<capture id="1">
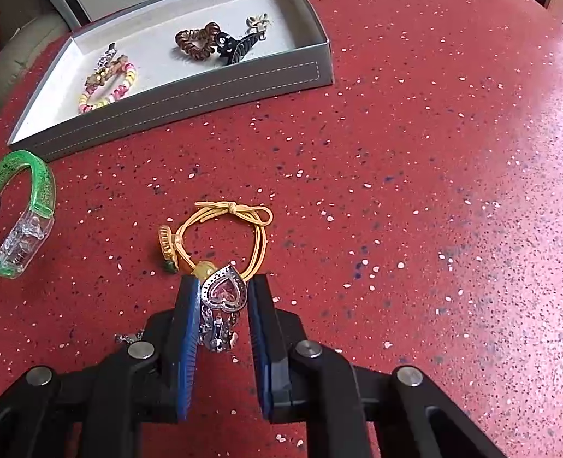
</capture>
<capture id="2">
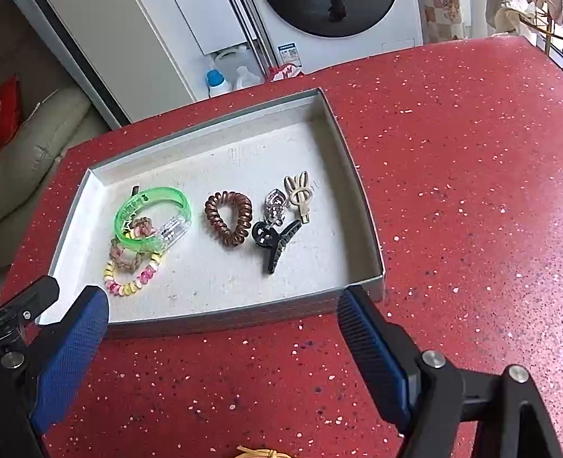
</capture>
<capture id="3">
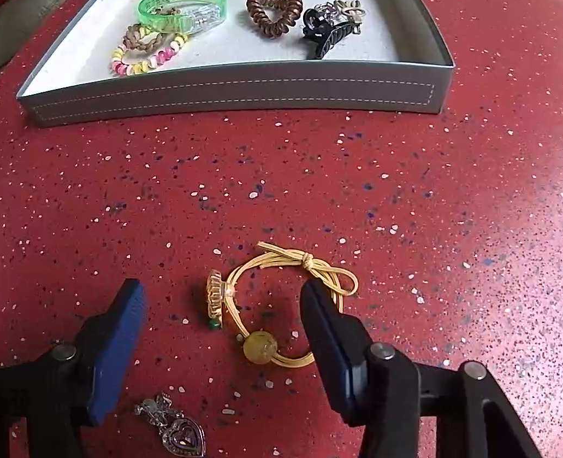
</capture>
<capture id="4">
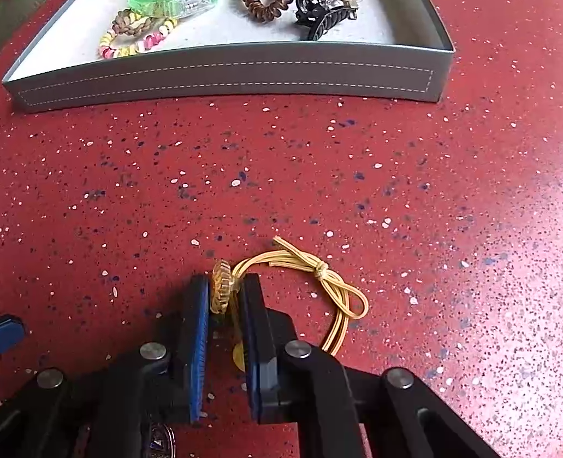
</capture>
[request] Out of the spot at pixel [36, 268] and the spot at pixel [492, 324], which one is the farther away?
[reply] the spot at pixel [36, 268]
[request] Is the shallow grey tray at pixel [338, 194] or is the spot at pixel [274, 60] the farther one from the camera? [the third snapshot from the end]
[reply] the spot at pixel [274, 60]
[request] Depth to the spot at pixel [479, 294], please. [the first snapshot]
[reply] 0.146 metres
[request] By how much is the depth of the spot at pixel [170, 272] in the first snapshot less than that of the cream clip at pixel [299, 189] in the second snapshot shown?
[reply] 0.101 metres
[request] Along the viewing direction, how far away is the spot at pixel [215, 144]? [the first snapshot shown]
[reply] 0.222 metres
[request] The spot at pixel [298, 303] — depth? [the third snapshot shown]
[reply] 0.143 metres
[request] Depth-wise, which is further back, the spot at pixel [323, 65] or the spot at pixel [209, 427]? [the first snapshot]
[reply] the spot at pixel [323, 65]
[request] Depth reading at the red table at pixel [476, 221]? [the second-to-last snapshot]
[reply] 0.151 metres
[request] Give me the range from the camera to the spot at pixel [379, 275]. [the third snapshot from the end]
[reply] 0.209 metres
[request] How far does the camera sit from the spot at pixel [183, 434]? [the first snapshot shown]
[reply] 0.138 metres
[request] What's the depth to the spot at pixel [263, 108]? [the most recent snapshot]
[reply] 0.172 metres
